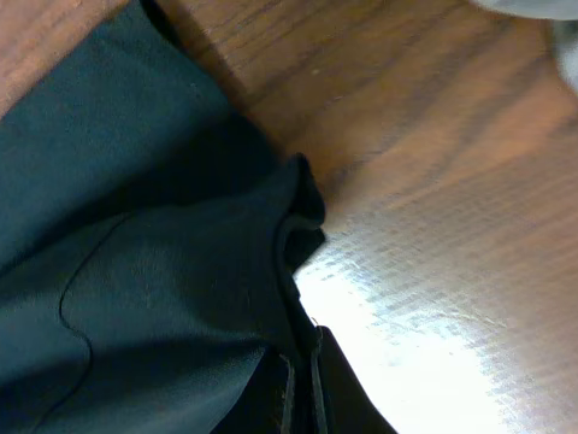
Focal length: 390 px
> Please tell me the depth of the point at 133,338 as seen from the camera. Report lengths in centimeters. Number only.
18.5
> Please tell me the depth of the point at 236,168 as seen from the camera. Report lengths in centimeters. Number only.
15.7
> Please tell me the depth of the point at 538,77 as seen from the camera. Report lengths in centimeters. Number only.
13.3
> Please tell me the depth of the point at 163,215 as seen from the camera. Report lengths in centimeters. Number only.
17.0
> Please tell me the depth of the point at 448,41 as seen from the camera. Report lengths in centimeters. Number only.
13.4
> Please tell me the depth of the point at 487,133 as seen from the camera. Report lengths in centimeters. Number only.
14.1
